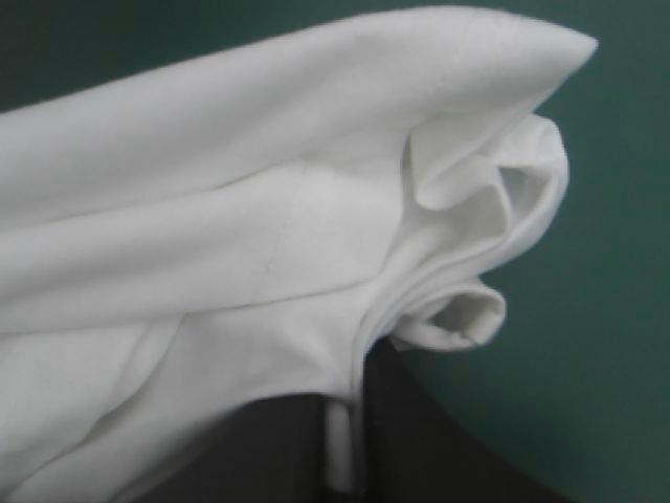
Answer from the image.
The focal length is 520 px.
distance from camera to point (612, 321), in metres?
approximately 0.126 metres
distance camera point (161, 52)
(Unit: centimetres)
approximately 13.7 centimetres
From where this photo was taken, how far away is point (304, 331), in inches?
approximately 3.9 inches
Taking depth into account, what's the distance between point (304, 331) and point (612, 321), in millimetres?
approximately 78 millimetres
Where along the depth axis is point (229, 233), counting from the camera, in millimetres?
approximately 98 millimetres
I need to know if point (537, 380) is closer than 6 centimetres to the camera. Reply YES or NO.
NO
